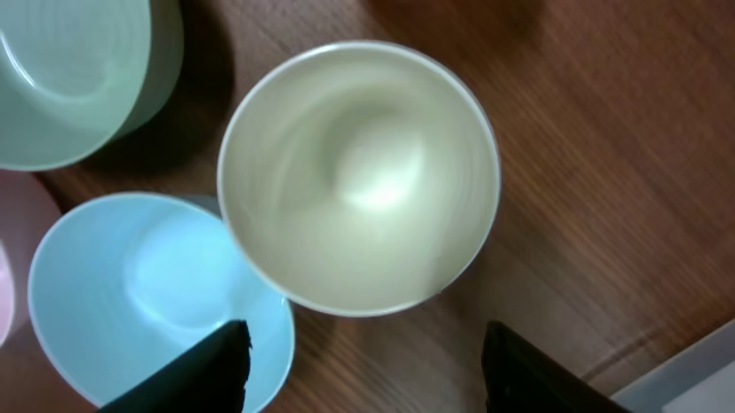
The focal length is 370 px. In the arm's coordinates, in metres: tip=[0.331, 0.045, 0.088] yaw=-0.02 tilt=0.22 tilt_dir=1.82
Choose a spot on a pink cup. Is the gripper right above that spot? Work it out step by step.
Pink cup: at (29, 210)
Spot straight below the gripper: (369, 297)
Gap right in the image: about -0.192 m
Gap up in the image: about 0.003 m
Image right, in the arm's axes = (cos(yaw), sin(yaw)) = (cos(-0.02), sin(-0.02)) = (1.000, -0.020)
Image up, in the arm's axes = (-sin(yaw), cos(yaw)) = (0.020, 1.000)
Move = gap right * image right + gap up * image up = -0.192 * (1.000, -0.020) + 0.003 * (0.020, 1.000) = (-0.192, 0.007) m
Goal = tip + move = (0.331, 0.045) + (-0.192, 0.007) = (0.139, 0.052) m
Distance to move = sqrt((-0.192)^2 + 0.007^2) = 0.192 m
Lined up (within 0.02 m)? 0.192 >= 0.02, so no
